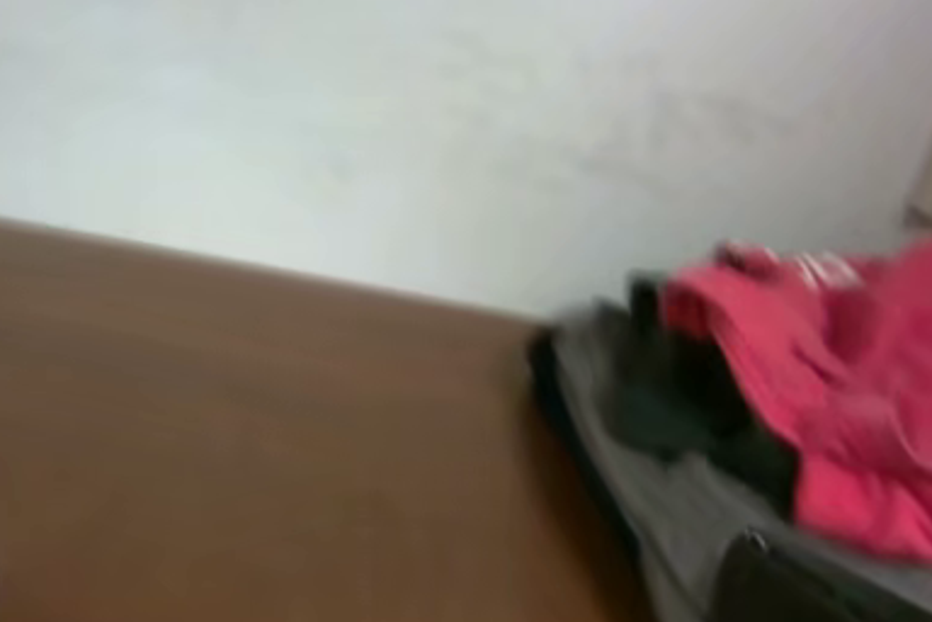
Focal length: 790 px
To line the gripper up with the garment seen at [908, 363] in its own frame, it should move 272 millimeters right and 127 millimeters down.
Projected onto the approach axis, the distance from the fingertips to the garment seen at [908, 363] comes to 260 millimeters.
